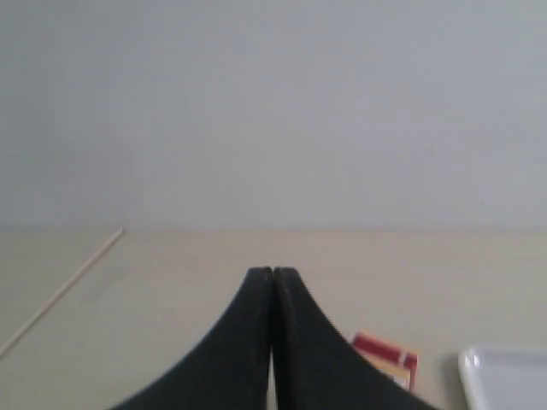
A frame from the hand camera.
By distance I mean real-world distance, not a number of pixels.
Q: How long would a straight line from the spot at pixel (x=348, y=121) to the spot at pixel (x=192, y=175) be? Round it.
A: Roughly 27cm
Q: How far off is the spot at pixel (x=500, y=395) from the spot at pixel (x=305, y=196)? Round it.
A: Roughly 39cm
Q: If you measured from the camera, would the spot at pixel (x=348, y=121) or the spot at pixel (x=244, y=342) be closer?
A: The spot at pixel (x=244, y=342)
Q: Between the spot at pixel (x=236, y=239) and the spot at pixel (x=500, y=395), what's closest to the camera?
A: The spot at pixel (x=500, y=395)
Q: Quick check: how far is the spot at pixel (x=236, y=239) from the spot at pixel (x=466, y=199)? Round it.
A: Roughly 37cm
Q: Compute the depth of the spot at pixel (x=466, y=199) in camera coordinates. Round it.
A: Roughly 66cm
